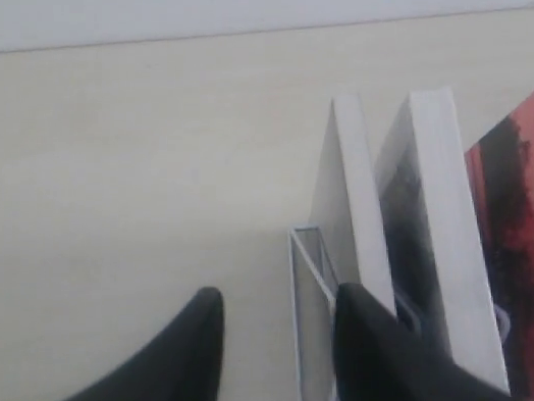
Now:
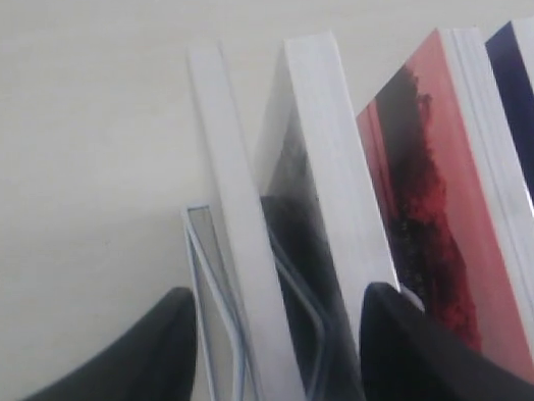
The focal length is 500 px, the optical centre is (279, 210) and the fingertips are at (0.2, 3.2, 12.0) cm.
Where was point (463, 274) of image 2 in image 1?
out of view
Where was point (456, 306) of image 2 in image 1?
out of view
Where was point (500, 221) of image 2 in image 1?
out of view
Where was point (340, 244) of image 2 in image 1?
[444, 258]
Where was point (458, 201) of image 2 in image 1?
out of view
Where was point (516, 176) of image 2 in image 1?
out of view
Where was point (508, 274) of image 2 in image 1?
out of view
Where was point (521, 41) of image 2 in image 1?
out of view
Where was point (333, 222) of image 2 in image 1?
[439, 238]
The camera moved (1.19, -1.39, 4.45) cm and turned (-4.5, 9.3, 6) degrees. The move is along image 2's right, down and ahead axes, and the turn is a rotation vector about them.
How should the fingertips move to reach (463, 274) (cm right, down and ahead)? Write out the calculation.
Match in image 1: out of view, so can't triangulate
Depth ≈ 18.4 cm
Right of the camera = (x - centre x) × depth / focal length = (463 - 279) × 18.4 / 500 = 6.8 cm
Down from the camera = (y - centre y) × depth / focal length = (274 - 210) × 18.4 / 500 = 2.4 cm
From the fingertips = (right, down, depth) - fingertips = (6.8, 2.4, 18.4) - (0.2, 3.2, 12.0) = (6.6, -0.8, 6.4) cm
If I closed now, would that point be between the fingertips? no
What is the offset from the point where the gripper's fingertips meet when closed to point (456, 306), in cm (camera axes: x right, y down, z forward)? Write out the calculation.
Match in image 1: out of view, so can't triangulate
Depth ≈ 19.1 cm
Right of the camera = (x - centre x) × depth / focal length = (456 - 279) × 19.1 / 500 = 6.8 cm
Down from the camera = (y - centre y) × depth / focal length = (306 - 210) × 19.1 / 500 = 3.7 cm
From the fingertips = (right, down, depth) - fingertips = (6.8, 3.7, 19.1) - (0.2, 3.2, 12.0) = (6.6, 0.5, 7.1) cm
If I closed now, would that point be between the fingertips? no
